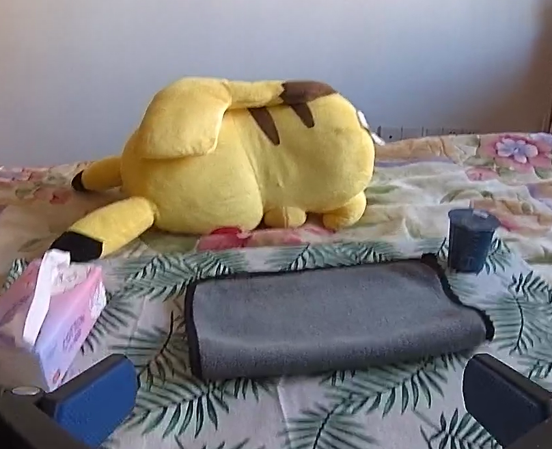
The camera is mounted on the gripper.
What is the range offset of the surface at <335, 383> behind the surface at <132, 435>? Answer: About 0.068 meters
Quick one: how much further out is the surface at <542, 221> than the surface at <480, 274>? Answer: About 0.176 meters
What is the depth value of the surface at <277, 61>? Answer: About 1.675 meters
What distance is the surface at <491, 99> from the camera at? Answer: About 1.789 meters
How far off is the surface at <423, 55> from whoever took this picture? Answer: About 1.704 meters
